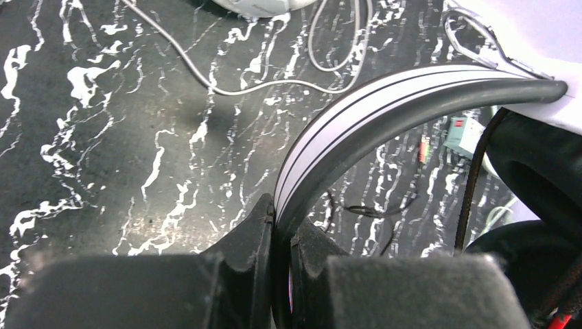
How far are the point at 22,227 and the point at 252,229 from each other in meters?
0.315

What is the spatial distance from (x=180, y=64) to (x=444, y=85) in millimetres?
312

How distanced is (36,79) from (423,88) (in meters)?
0.344

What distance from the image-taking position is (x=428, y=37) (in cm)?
50.3

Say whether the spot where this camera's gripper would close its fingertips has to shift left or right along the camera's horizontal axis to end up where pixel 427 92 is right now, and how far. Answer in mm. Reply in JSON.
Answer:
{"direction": "right", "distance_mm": 44}

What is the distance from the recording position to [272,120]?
0.394 metres

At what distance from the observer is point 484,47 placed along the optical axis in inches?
22.66

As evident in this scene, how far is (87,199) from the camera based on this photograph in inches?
12.23

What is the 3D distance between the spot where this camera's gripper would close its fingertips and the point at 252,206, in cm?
25.2

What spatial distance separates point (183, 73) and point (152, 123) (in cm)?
6.7

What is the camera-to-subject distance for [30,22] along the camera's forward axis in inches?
10.72

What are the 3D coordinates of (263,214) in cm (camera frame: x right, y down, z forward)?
(-0.9, 1.8, 11.5)

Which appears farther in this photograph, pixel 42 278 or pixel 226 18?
pixel 226 18

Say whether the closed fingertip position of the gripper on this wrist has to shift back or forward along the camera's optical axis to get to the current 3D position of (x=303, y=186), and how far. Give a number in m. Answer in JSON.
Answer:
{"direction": "back", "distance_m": 0.056}

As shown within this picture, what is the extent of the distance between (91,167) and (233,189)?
158 mm

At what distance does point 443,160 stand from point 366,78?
23.8 centimetres

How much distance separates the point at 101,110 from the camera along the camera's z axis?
1.004ft

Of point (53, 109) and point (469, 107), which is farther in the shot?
point (53, 109)

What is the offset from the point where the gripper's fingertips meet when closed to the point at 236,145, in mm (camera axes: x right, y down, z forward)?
(-60, -45, 227)

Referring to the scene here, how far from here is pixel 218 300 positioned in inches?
1.41

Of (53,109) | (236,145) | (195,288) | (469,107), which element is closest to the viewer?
(195,288)

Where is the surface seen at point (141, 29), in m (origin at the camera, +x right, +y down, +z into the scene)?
(-0.154, -0.147, 0.313)

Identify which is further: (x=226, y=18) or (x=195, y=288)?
(x=226, y=18)

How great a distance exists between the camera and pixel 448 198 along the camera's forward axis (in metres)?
0.582

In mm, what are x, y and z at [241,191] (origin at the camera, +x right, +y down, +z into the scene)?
(-57, 31, 387)

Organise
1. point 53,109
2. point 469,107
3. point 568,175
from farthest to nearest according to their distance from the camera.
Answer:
point 53,109, point 568,175, point 469,107

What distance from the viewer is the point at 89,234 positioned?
1.033 feet
